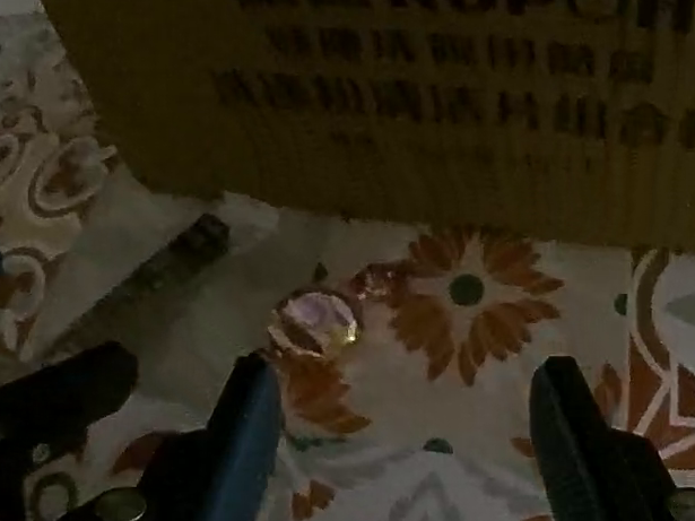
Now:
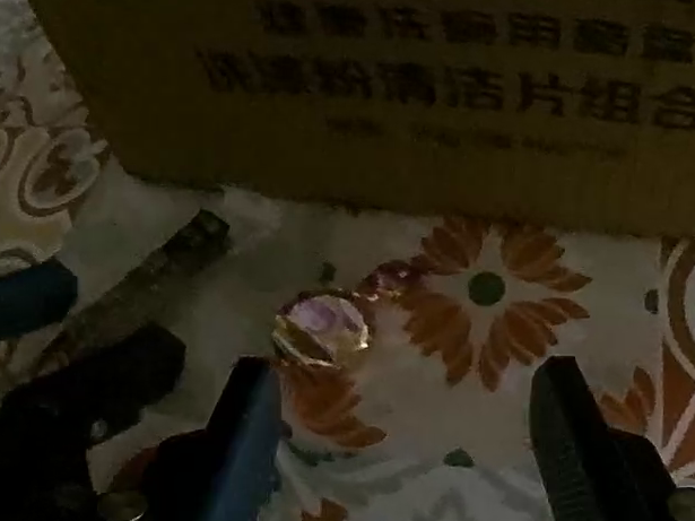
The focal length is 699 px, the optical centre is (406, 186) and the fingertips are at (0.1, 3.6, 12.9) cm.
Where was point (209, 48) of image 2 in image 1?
[220, 66]
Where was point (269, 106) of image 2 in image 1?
[272, 121]
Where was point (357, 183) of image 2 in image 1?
[350, 192]
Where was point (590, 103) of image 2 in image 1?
[562, 119]
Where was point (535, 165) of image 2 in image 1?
[515, 177]
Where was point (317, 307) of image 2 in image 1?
[310, 303]
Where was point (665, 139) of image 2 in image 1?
[634, 155]
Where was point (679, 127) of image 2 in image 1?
[644, 142]
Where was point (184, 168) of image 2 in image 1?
[192, 176]
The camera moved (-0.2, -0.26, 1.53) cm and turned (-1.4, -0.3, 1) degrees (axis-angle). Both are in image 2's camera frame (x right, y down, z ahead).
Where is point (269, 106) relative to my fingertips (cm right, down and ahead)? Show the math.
Match in image 1: (272, 121)
Lens distortion: small
Without the rotation = (272, 121) rotated by (1.4, 0.3, -1) degrees = (274, 106)
Shift in x = 274 - 269 = 5 px, too small to triangulate
Estimated depth ~ 17.2 cm
Right of the camera = (x - centre x) * depth / focal length = (269 - 406) * 17.2 / 699 = -3.4 cm
Down from the camera = (y - centre y) * depth / focal length = (106 - 186) * 17.2 / 699 = -2.0 cm
From the fingertips = (right, down, depth) - fingertips = (-3.4, -2.0, 17.2) - (0.1, 3.6, 12.9) = (-3.5, -5.6, 4.3) cm
If I closed now, would that point be between the fingertips? no
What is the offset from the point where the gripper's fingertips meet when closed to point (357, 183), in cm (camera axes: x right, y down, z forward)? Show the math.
Match in image 1: (350, 192)
Lens distortion: small
Without the rotation = (350, 192) rotated by (1.4, 0.3, -1) degrees = (354, 176)
Shift in y = 176 - 183 = -7 px, too small to triangulate
Estimated depth ~ 19.0 cm
Right of the camera = (x - centre x) * depth / focal length = (357 - 406) * 19.0 / 699 = -1.3 cm
Down from the camera = (y - centre y) * depth / focal length = (183 - 186) * 19.0 / 699 = -0.1 cm
From the fingertips = (right, down, depth) - fingertips = (-1.3, -0.1, 19.0) - (0.1, 3.6, 12.9) = (-1.4, -3.7, 6.1) cm
If I closed now, would that point be between the fingertips? no
